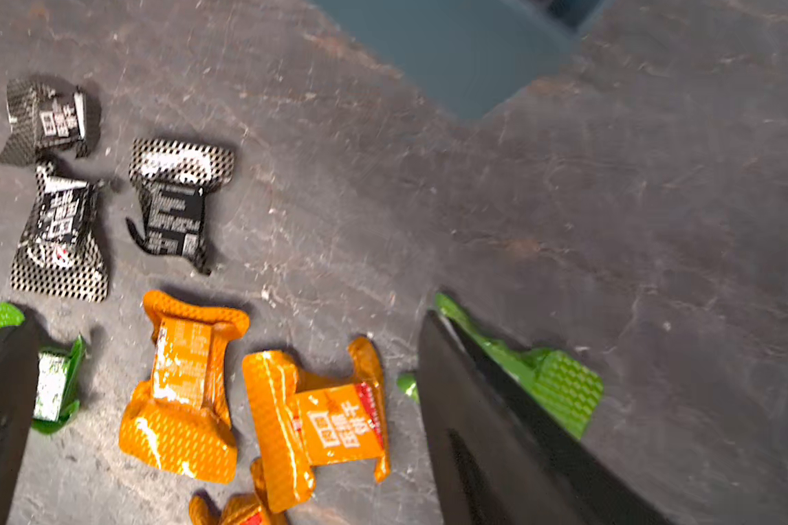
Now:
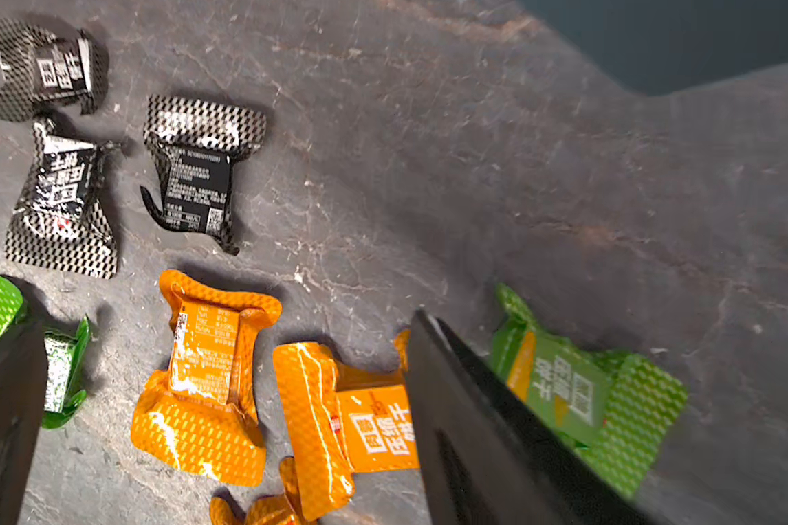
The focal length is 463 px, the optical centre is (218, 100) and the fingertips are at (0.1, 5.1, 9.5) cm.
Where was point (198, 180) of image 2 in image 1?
[175, 210]
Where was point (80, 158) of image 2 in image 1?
[75, 195]
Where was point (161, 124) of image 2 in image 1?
[144, 164]
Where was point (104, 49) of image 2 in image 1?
[97, 102]
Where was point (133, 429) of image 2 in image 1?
[121, 436]
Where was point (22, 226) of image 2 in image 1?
[25, 257]
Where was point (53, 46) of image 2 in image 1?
[53, 100]
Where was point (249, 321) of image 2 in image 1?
[221, 333]
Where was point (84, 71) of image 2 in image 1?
[79, 120]
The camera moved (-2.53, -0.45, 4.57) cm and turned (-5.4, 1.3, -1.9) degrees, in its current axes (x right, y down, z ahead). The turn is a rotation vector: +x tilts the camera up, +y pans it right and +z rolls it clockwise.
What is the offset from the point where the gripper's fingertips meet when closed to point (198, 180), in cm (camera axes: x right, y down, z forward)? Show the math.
In image 1: (175, 210)
Lens distortion: small
Without the rotation = (175, 210) rotated by (5.4, -1.3, 1.9) degrees = (162, 163)
Disparity in x = 162 - 198 = -36 px
Pixels from centre = 162 - 218 = -56 px
Depth = (focal length * move right - pixels from centre * move ahead) / disparity = (463 * (-2.53) - (-56) * 4.57) / (-36) = (-1171.39 - (-255.92)) / (-36) = -915.47 / (-36) = 25.4 cm
Right of the camera ~ -1.1 cm
Down from the camera ~ 4.1 cm
Offset = (right, down, depth) - fingertips = (-1.1, 4.1, 25.4) - (0.1, 5.1, 9.5) = (-1.2, -1.0, 15.9) cm
If I closed now, would that point be between the fingertips? no
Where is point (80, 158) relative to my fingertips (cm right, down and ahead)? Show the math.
In image 1: (75, 195)
Lens distortion: small
Without the rotation = (75, 195) rotated by (5.4, -1.3, 1.9) degrees = (63, 146)
Disparity in x = 63 - 80 = -17 px
Pixels from centre = 63 - 218 = -155 px
Depth = (focal length * move right - pixels from centre * move ahead) / disparity = (463 * (-2.53) - (-155) * 4.57) / (-17) = (-1171.39 - (-708.35)) / (-17) = -463.04 / (-17) = 27.2 cm
Right of the camera ~ -8.1 cm
Down from the camera ~ 3.2 cm
Offset = (right, down, depth) - fingertips = (-8.1, 3.2, 27.2) - (0.1, 5.1, 9.5) = (-8.2, -1.9, 17.7) cm
If I closed now, would that point be between the fingertips? no
